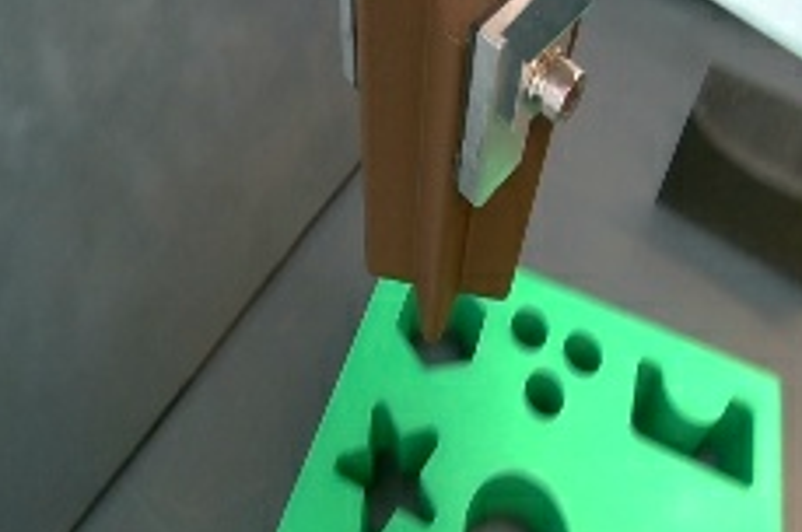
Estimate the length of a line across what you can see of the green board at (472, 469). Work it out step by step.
True size ≈ 24.7 cm
Edge pixels: (302, 469), (779, 469)
Apparent size = 779 − 302 = 477 px
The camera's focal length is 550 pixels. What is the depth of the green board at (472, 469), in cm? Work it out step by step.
Depth = focal length × true size ÷ apparent size = 550 × 24.7 ÷ 477 = 28.5 cm
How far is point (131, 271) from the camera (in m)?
0.350
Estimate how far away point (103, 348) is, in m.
0.337
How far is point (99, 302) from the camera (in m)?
0.338
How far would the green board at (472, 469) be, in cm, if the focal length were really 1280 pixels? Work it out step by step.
Depth = focal length × true size ÷ apparent size = 1280 × 24.7 ÷ 477 = 66.3 cm
